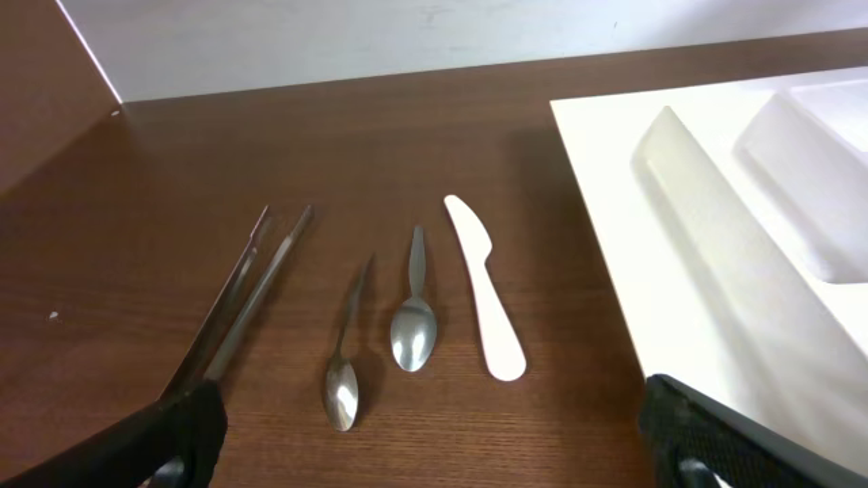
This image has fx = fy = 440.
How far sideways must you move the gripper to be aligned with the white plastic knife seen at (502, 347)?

4.1 cm to the right

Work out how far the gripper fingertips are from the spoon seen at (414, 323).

17.7 cm

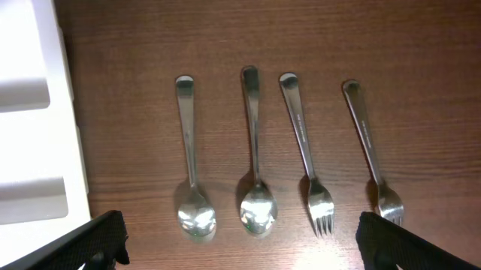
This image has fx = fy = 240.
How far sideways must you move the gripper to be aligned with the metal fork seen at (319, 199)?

9.0 cm to the right

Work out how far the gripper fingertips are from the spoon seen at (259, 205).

18.0 cm

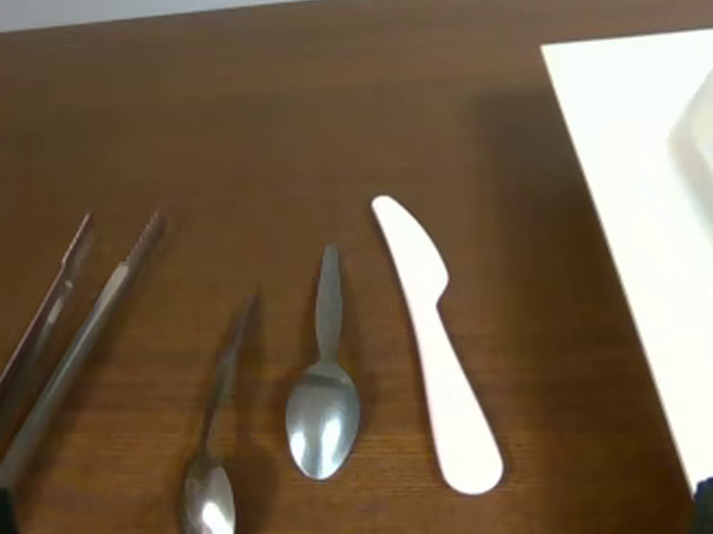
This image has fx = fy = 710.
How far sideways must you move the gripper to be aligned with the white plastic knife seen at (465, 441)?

4.1 cm to the right

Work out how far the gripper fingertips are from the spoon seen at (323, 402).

17.9 cm

